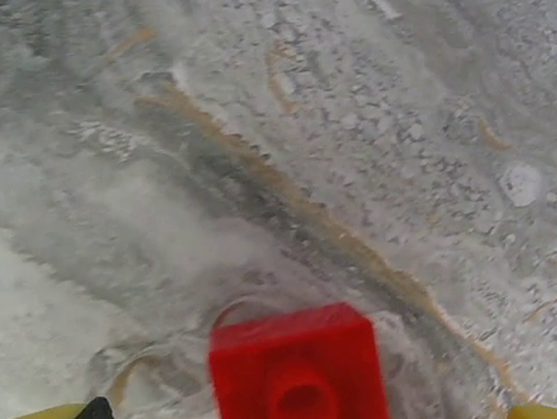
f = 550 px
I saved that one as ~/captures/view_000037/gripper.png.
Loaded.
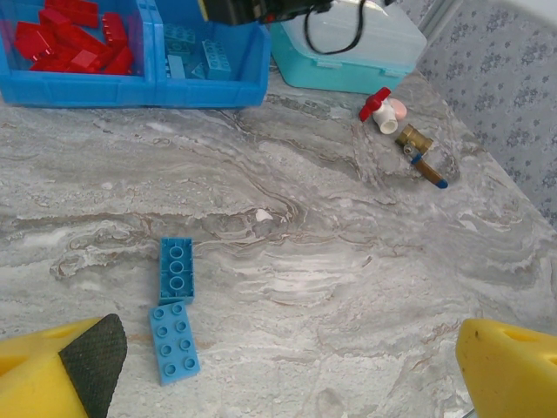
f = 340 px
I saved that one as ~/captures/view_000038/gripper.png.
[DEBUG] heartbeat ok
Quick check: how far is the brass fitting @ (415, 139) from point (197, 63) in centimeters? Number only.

39.0

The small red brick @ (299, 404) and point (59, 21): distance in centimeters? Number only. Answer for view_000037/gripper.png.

9.4

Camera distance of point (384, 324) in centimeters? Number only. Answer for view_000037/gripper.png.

12.7

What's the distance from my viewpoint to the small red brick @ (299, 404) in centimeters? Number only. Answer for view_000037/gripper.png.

10.8

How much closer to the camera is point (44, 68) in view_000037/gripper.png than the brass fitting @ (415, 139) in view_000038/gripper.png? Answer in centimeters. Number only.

48.2

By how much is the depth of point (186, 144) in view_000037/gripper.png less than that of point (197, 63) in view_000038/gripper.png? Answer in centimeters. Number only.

42.1

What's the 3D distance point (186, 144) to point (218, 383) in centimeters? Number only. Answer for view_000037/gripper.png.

5.1

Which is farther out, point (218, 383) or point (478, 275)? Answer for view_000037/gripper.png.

point (478, 275)

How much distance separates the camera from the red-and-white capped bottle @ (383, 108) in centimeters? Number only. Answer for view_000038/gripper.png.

60.7

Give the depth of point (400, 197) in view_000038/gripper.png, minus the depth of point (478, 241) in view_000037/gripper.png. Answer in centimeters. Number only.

41.3

